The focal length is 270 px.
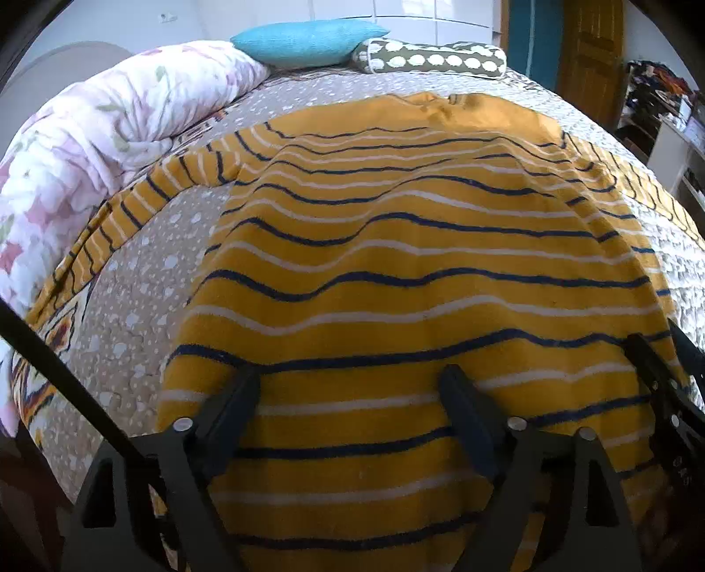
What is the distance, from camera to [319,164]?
0.211 m

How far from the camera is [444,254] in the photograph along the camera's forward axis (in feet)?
0.459

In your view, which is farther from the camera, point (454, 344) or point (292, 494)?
point (454, 344)

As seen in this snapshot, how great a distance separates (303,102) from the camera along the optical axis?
37.1cm

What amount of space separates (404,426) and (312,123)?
32.9cm

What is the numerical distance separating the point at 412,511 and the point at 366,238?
13.1 centimetres

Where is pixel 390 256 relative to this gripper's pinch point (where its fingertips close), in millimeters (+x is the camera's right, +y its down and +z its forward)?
(21, -55, 7)

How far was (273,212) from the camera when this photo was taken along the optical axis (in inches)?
6.38

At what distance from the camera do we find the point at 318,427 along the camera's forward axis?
3.84 inches

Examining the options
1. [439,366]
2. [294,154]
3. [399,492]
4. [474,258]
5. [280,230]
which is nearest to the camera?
[399,492]

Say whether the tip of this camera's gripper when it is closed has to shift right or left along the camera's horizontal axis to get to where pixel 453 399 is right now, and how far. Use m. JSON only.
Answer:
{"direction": "right", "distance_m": 0.038}

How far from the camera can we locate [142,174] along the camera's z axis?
0.334 meters

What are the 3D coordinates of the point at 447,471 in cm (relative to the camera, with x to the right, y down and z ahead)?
(3.6, 6.6, 8.1)

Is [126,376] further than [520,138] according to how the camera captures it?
No

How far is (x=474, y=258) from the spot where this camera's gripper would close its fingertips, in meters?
0.088

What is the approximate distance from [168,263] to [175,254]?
0.034ft

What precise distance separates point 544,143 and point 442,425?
33.2 cm

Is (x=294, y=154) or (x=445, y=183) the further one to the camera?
(x=294, y=154)

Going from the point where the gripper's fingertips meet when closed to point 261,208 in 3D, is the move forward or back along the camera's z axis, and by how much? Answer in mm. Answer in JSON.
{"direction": "forward", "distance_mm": 29}

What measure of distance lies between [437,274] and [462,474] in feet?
0.308

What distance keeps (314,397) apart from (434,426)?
50 millimetres

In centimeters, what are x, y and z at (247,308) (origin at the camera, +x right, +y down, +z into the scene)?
(-5.1, 0.6, 12.7)

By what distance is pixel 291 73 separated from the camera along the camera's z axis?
67.7cm

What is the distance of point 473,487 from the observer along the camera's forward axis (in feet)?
0.247

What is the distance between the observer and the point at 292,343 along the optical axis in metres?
0.120

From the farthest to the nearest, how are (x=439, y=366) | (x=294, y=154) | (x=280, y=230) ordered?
(x=294, y=154)
(x=280, y=230)
(x=439, y=366)

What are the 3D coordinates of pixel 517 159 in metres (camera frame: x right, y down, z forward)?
(0.141, -0.115, 0.176)
